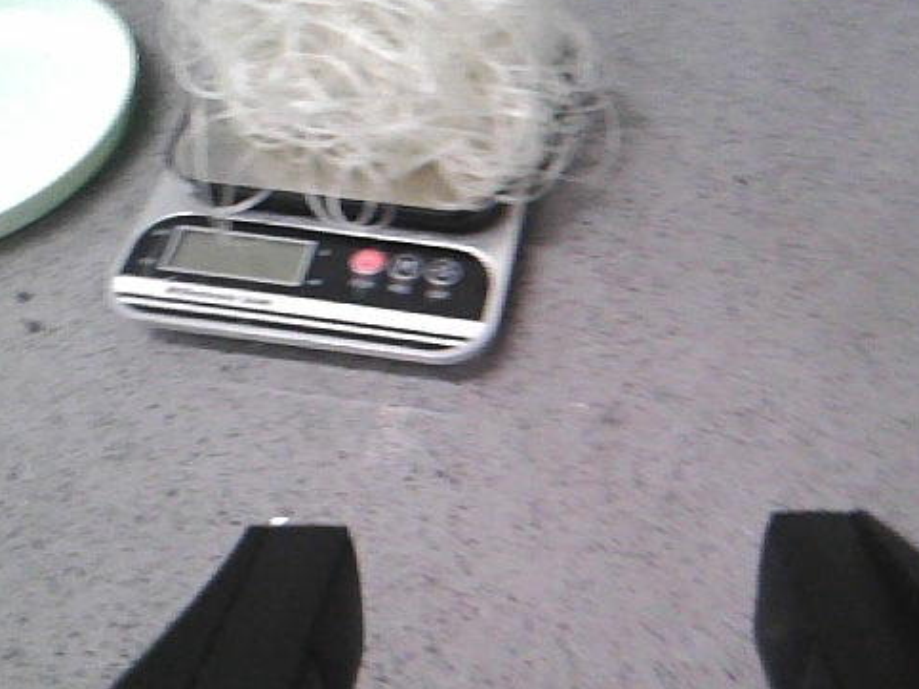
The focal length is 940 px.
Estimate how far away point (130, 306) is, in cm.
34.7
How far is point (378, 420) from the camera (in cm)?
34.0
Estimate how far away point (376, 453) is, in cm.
33.3
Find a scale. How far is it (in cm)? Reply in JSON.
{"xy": [414, 287], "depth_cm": 34.9}
